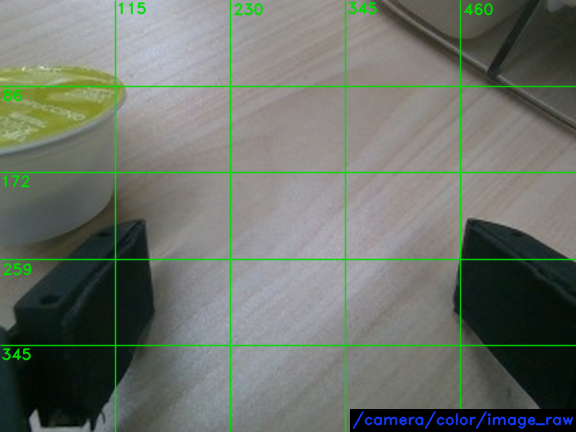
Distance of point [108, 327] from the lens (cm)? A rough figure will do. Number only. 7
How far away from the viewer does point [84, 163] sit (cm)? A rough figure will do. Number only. 9
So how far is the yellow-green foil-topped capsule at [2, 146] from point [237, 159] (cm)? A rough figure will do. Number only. 7
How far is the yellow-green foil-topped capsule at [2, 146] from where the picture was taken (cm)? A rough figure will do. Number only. 7
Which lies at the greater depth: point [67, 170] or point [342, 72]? point [342, 72]
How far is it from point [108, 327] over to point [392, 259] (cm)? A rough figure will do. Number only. 8
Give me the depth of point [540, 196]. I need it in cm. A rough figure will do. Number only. 13
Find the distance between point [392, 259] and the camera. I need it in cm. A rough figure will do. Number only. 11
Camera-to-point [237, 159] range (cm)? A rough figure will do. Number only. 13
